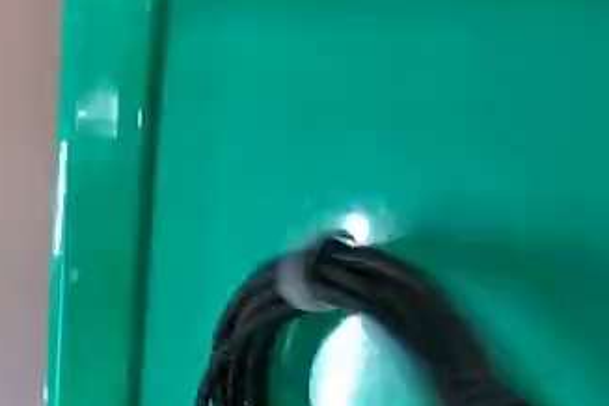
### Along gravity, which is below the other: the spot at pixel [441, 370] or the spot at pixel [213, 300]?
spot at pixel [213, 300]

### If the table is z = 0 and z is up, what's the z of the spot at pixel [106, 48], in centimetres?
2.0

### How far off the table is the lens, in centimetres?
19.7

